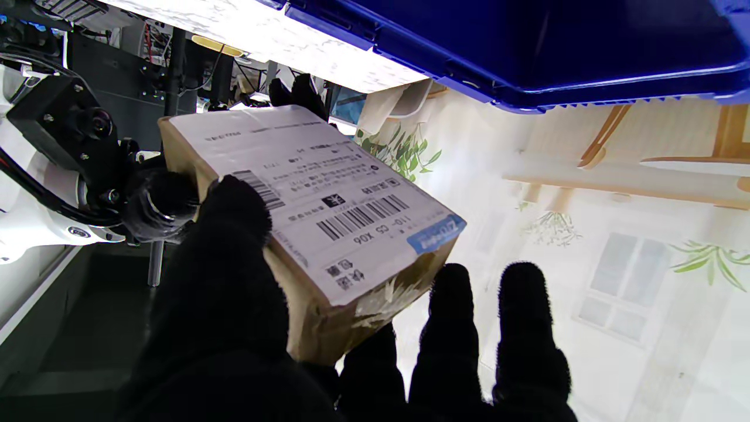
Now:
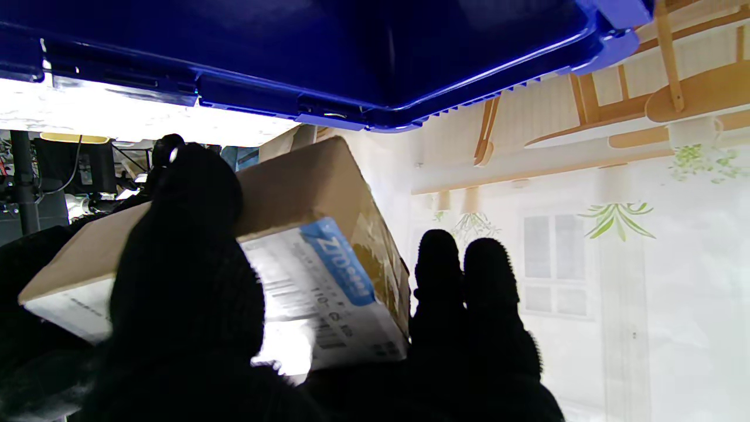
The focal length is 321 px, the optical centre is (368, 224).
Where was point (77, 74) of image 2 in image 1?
[304, 9]
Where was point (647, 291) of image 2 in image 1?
[714, 339]
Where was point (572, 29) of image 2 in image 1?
[729, 59]
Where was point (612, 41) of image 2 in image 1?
out of view
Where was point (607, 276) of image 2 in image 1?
[677, 312]
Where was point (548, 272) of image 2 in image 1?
[615, 290]
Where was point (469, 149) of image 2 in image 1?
[578, 148]
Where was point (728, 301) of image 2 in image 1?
out of view
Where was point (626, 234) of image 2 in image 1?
[715, 278]
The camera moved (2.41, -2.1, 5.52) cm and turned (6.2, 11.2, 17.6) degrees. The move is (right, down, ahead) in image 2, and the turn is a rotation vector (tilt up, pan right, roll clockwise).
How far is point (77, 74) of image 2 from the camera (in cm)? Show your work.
Match in image 1: (304, 9)
Lens distortion: small
Without the rotation = (304, 9) rotated by (-6.2, -11.2, -17.6) degrees = (183, 80)
Disparity in x = 183 - 77 = 106 px
Pixels from centre = 183 - 368 = -185 px
Depth = (focal length * move right - pixels from centre * move ahead) / disparity = (321 * 2.41 - (-185) * 5.52) / 106 = (773.61 - (-1021.2)) / 106 = 1794.81 / 106 = 16.9 cm
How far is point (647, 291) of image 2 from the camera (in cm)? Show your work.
Match in image 1: (714, 339)
Lens distortion: too large to triangulate
Depth ≈ 40.0 cm
